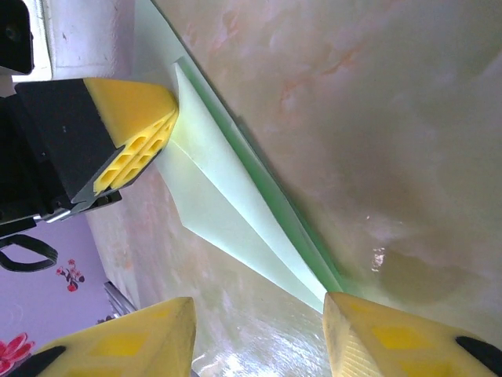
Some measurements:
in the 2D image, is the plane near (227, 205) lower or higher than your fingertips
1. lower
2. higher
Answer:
2. higher
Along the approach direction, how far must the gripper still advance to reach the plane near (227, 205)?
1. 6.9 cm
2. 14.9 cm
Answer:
1. 6.9 cm
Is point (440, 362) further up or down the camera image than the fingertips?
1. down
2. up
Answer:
1. down
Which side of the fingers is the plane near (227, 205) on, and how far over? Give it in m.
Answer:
0.015 m left
